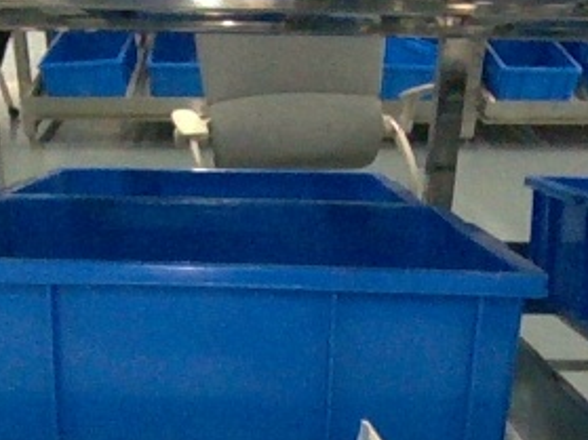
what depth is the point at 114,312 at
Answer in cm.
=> The camera is separated from the point at 114,312 by 56.5 centimetres.
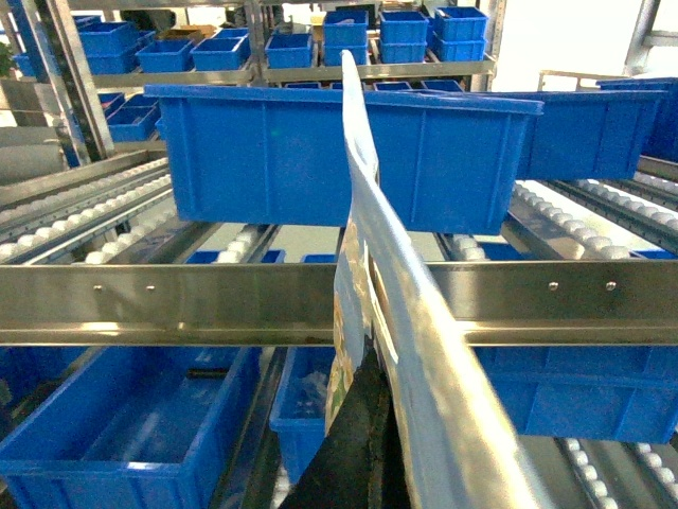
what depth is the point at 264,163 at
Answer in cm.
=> The camera is separated from the point at 264,163 by 52.9 centimetres.
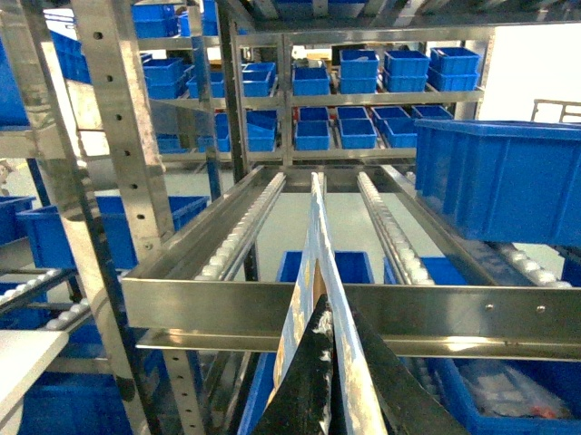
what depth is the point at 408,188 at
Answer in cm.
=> The camera is separated from the point at 408,188 by 96.1 centimetres.
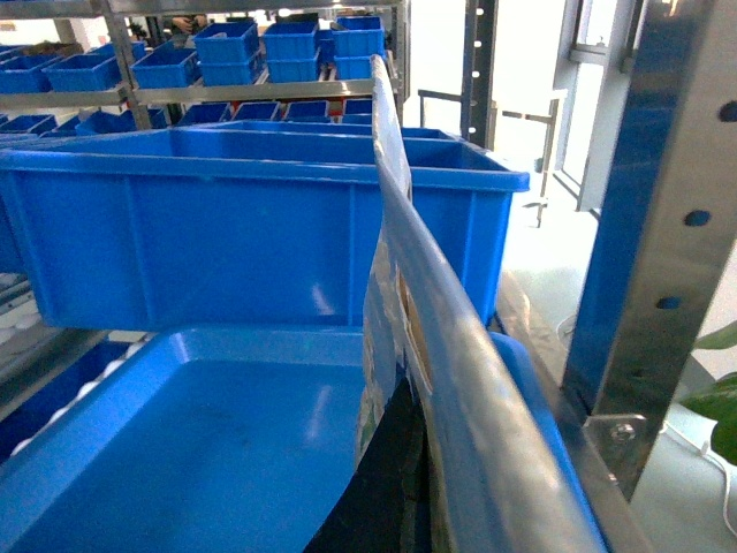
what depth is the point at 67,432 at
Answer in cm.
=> The camera is separated from the point at 67,432 by 30.3 centimetres.
